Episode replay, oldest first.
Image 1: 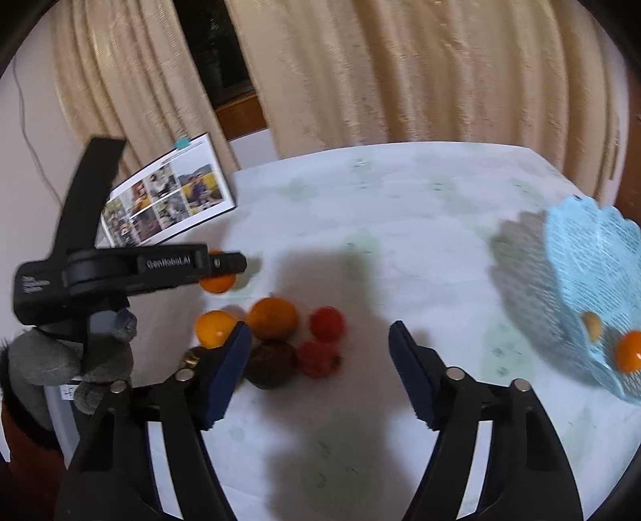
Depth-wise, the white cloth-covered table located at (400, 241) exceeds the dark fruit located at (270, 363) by 8.3 centimetres.
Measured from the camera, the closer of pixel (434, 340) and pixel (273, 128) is pixel (434, 340).
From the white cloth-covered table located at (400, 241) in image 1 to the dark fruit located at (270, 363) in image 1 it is 16.9 centimetres.
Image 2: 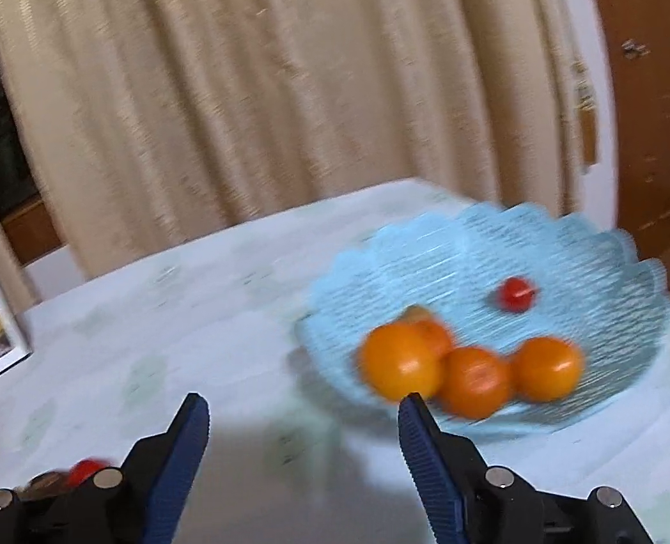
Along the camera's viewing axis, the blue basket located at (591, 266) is 23.2 centimetres out.
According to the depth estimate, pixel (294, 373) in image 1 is 16.9 centimetres from the camera.
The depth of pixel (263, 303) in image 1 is 18.2 centimetres.
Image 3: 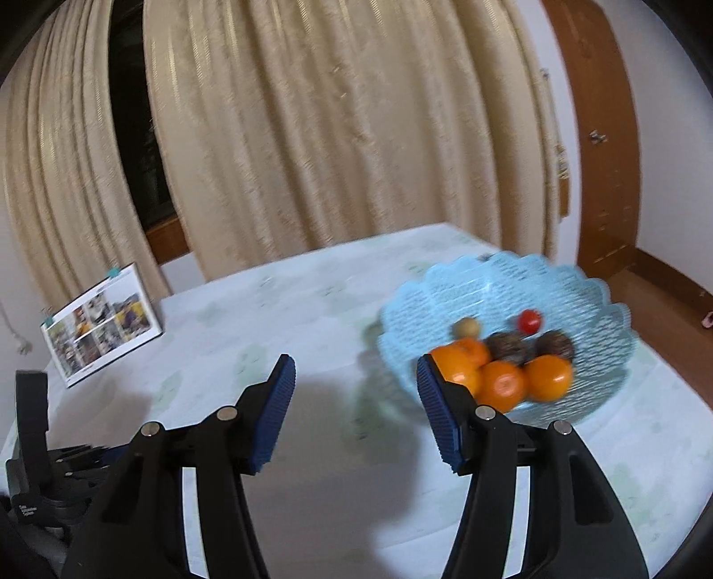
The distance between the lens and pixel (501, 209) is 78.2 centimetres.
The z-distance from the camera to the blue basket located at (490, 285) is 27.1 centimetres.
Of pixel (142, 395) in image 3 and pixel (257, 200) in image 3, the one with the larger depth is pixel (257, 200) in image 3.
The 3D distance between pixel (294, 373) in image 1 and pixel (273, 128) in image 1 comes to 57.9 centimetres.
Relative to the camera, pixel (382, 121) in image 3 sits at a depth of 65.7 centimetres.
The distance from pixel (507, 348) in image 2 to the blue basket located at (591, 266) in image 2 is 8.6 centimetres.
